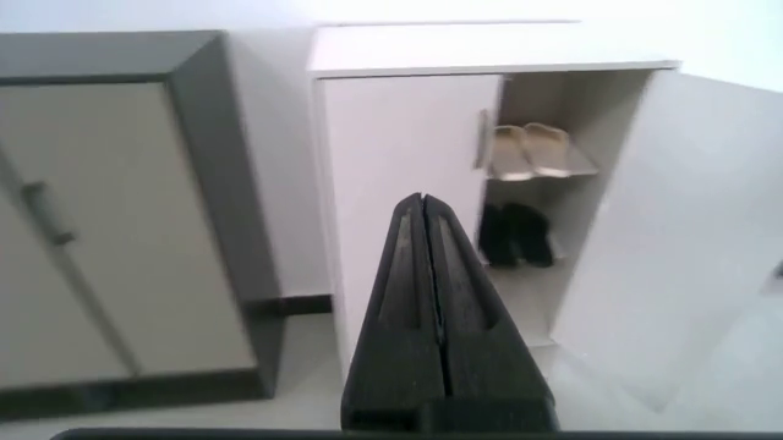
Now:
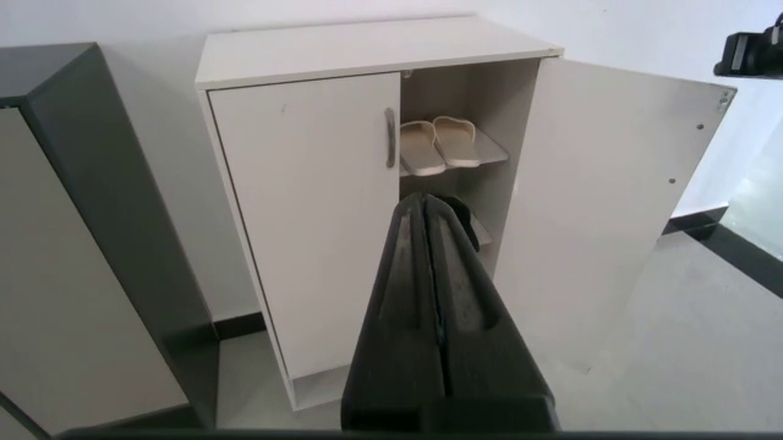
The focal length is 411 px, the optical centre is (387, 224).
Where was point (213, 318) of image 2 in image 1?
[283, 294]
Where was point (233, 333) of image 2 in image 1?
[299, 310]
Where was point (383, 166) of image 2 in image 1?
[469, 167]
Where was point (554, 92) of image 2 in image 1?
[663, 107]
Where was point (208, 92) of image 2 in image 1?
[318, 80]
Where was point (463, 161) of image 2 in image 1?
[551, 171]
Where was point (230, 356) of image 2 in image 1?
[294, 332]
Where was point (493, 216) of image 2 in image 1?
[574, 232]
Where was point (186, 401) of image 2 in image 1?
[256, 364]
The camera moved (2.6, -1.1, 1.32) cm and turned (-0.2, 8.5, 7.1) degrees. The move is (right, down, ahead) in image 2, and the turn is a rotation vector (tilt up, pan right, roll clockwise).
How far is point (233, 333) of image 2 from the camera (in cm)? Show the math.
Match in image 1: (299, 310)
Lens distortion: small
With the camera's turn undone = (299, 310) rotated by (0.2, -8.5, -7.1) degrees = (245, 327)
Disparity in x = 245 - 233 = 12 px
Pixels from centre = 245 - 387 = -142 px
Depth = (focal length * move right - pixels from centre * move ahead) / disparity = (411 * 2.6 - (-142) * 1.32) / 12 = (1068.6 - (-187.44)) / 12 = 1256.04 / 12 = 104.7 cm
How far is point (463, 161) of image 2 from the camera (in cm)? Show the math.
Match in image 1: (551, 171)
Lens distortion: small
With the camera's turn undone = (551, 171) rotated by (0.2, -8.5, -7.1) degrees = (477, 157)
Disparity in x = 477 - 463 = 14 px
Pixels from centre = 477 - 387 = 90 px
Depth = (focal length * move right - pixels from centre * move ahead) / disparity = (411 * 2.6 - 90 * 1.32) / 14 = (1068.6 - 118.8) / 14 = 949.8 / 14 = 67.8 cm
